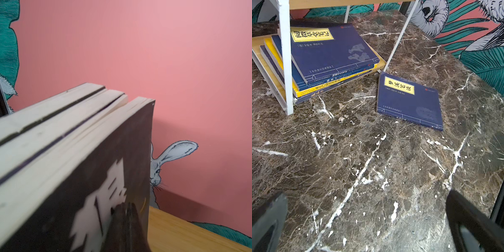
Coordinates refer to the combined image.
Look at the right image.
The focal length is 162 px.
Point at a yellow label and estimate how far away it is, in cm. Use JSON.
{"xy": [399, 85], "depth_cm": 46.7}
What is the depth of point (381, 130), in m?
0.375
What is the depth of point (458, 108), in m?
0.507
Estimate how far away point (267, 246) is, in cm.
8.0
